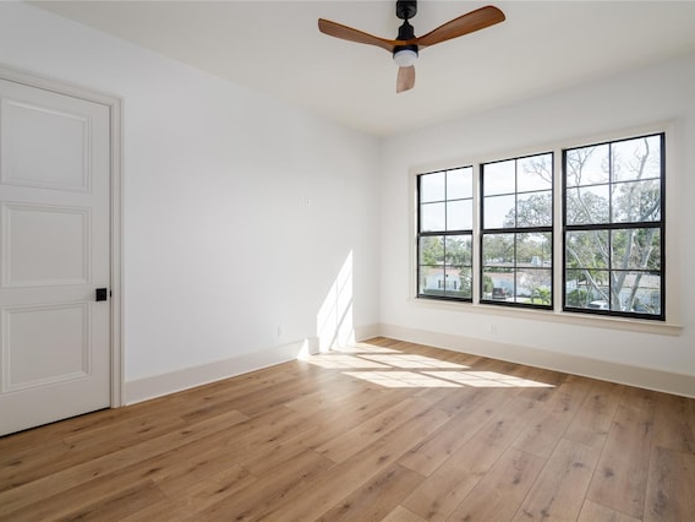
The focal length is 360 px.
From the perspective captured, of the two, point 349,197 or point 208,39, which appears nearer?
point 208,39

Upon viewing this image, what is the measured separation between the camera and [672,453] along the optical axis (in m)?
2.30

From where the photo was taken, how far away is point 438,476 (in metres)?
2.10

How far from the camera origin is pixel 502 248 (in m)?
4.45

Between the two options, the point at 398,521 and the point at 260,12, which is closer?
the point at 398,521

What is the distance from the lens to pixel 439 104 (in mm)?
4319

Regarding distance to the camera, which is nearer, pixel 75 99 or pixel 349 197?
pixel 75 99

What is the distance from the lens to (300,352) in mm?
4480

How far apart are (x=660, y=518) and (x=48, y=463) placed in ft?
11.2

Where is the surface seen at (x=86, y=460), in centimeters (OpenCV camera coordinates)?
(-163, 124, 232)

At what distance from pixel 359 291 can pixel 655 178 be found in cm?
359

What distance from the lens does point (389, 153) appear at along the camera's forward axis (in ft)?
18.2

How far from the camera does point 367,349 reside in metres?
4.87

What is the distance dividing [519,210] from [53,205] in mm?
4520

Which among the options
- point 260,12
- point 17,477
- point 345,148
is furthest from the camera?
point 345,148

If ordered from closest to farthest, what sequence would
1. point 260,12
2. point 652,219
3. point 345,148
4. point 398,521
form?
point 398,521, point 260,12, point 652,219, point 345,148

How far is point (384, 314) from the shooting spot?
5.60 meters

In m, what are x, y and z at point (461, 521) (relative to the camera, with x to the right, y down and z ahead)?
(0.55, 1.25, 1.74)

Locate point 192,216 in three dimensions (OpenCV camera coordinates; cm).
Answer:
(-148, -43, 353)

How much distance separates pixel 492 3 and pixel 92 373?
13.6 ft

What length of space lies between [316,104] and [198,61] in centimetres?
139

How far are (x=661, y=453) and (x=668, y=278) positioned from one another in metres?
1.74

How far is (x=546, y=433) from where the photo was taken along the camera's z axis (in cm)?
259
